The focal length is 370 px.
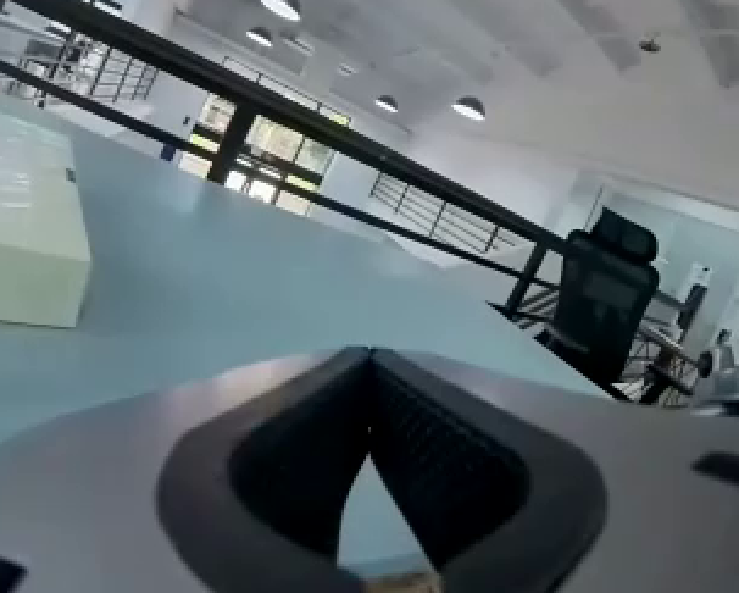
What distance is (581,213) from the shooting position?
16.561 ft

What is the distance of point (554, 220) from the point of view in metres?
4.725

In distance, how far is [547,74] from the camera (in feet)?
14.609

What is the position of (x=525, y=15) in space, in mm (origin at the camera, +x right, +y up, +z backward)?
(1920, 3182, -3303)

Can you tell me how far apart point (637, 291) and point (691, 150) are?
406.0cm

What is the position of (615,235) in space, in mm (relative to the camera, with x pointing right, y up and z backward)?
(1002, 195, -1343)

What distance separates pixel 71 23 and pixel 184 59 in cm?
28.1

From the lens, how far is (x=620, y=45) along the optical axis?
3030 mm

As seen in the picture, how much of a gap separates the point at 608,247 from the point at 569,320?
0.336 m

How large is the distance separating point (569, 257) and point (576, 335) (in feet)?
1.051

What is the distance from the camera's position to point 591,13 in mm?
2763

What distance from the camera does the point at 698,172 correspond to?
11.731 ft

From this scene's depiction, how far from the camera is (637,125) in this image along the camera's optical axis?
12.752ft

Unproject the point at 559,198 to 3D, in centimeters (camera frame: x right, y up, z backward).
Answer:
(268.0, 124.2, -471.9)

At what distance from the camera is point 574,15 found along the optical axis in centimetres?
277.8

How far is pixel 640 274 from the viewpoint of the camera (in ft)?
4.315
